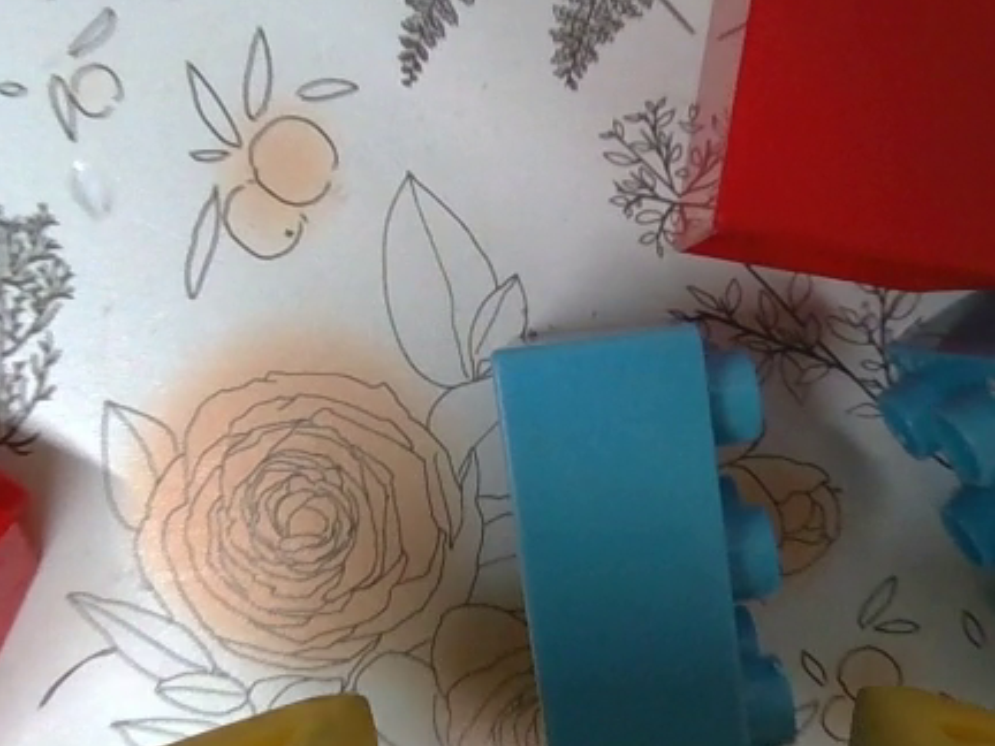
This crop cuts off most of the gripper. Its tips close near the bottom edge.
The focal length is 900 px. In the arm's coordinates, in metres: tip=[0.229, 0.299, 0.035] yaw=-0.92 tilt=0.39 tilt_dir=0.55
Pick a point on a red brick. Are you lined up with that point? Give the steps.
Red brick: pixel (922, 44)
Spot straight below the gripper: (617, 733)
Error right in the picture ≈ 0.027 m
Error up in the picture ≈ 0.066 m
Picture right, in the arm's axes = (cos(yaw), sin(yaw)) = (cos(-0.92), sin(-0.92)) = (0.606, -0.796)
Picture up, in the arm's axes = (-sin(yaw), cos(yaw)) = (0.796, 0.606)
Move = error right * picture right + error up * picture up = 0.027 * (0.606, -0.796) + 0.066 * (0.796, 0.606) = (0.069, 0.019) m
New position = tip + move = (0.229, 0.299) + (0.069, 0.019) = (0.298, 0.318) m
Distance to move = sqrt(0.069^2 + 0.019^2) = 0.072 m
Lined up (within 0.02 m)? 0.072 >= 0.02, so no
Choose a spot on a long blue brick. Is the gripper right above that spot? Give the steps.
Long blue brick: pixel (634, 620)
Spot straight below the gripper: (617, 733)
Error right in the picture ≈ 0.002 m
Error up in the picture ≈ 0.015 m
Picture right, in the arm's axes = (cos(yaw), sin(yaw)) = (cos(-0.92), sin(-0.92)) = (0.606, -0.796)
Picture up, in the arm's axes = (-sin(yaw), cos(yaw)) = (0.796, 0.606)
Move = error right * picture right + error up * picture up = 0.002 * (0.606, -0.796) + 0.015 * (0.796, 0.606) = (0.013, 0.007) m
New position = tip + move = (0.229, 0.299) + (0.013, 0.007) = (0.242, 0.306) m
Distance to move = sqrt(0.013^2 + 0.007^2) = 0.015 m
Lined up (within 0.02 m)? 0.015 < 0.02, so yes
